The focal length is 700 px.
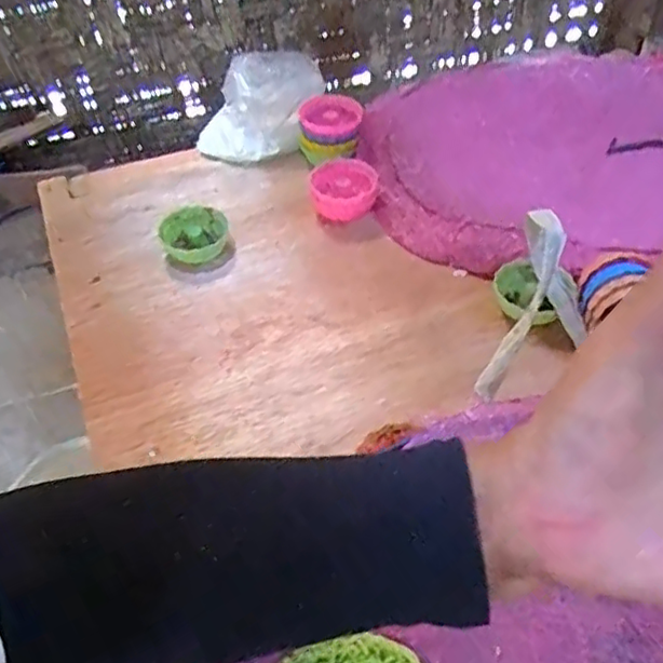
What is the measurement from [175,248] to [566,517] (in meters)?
0.45

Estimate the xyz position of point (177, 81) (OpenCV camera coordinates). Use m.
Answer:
(-0.199, -0.324, 0.905)

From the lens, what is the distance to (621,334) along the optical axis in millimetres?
232

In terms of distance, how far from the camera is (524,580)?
0.25 meters

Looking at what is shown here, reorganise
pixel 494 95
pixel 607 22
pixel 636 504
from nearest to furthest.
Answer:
pixel 636 504, pixel 494 95, pixel 607 22

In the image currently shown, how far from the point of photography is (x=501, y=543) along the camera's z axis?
242 mm

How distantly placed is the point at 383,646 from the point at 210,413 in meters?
0.24

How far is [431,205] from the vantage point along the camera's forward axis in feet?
2.04

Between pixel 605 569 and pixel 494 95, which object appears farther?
pixel 494 95

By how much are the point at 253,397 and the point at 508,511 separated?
11.77 inches

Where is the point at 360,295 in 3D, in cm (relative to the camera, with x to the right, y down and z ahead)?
(2.4, -3.0, 58.3)

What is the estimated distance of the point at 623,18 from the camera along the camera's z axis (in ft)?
3.44

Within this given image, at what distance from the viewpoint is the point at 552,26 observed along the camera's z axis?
102.8 cm

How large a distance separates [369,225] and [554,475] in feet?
1.41

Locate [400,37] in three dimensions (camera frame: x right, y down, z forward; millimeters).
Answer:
(95, -406, 963)

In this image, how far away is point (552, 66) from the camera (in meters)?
0.80

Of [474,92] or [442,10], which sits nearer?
[474,92]

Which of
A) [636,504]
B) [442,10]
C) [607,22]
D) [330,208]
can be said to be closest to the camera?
[636,504]

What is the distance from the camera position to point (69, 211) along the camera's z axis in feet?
2.22

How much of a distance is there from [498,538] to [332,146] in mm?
507

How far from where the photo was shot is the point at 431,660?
12.56 inches

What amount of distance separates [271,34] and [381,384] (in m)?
0.59

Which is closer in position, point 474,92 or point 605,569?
point 605,569
